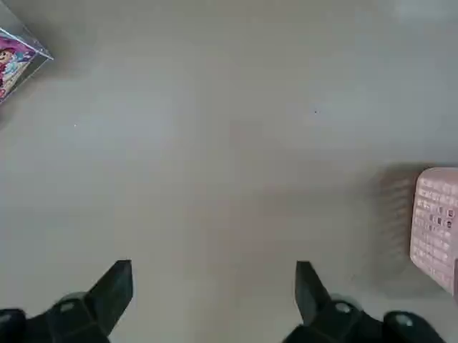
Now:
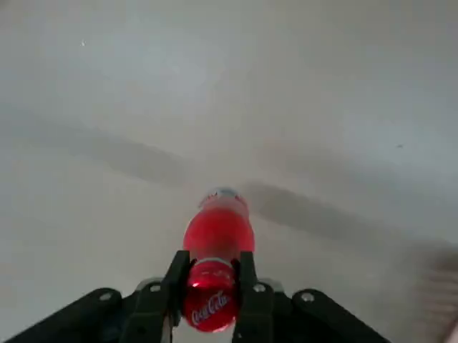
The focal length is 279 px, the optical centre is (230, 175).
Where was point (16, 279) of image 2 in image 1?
hidden
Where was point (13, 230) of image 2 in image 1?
[68, 279]
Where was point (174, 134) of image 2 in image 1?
[159, 163]
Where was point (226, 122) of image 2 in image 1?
[190, 141]
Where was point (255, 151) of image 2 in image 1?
[218, 153]
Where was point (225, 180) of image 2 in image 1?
[205, 181]
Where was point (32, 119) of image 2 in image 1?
[57, 191]
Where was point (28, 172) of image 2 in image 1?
[65, 230]
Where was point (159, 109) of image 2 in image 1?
[143, 150]
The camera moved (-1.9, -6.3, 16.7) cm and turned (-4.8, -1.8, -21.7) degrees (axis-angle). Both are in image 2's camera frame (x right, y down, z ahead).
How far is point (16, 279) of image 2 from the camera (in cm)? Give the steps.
Match in image 1: hidden, so can't triangulate
Depth: about 51.1 cm
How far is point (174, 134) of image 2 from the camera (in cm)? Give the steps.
Match in image 1: (159, 163)
Lens distortion: small
With the camera's turn undone = (159, 163) rotated by (4.8, 1.8, 21.7) degrees = (181, 116)
Shift in y = 116 - 134 = -18 px
Pixels from centre = 116 - 175 = -59 px
Depth = (focal length * move down - pixels from centre * move ahead) / shift = (279 * (-6.3) - (-59) * 16.7) / (-18) = (-1757.7 - (-985.3)) / (-18) = -772.4 / (-18) = 42.9 cm
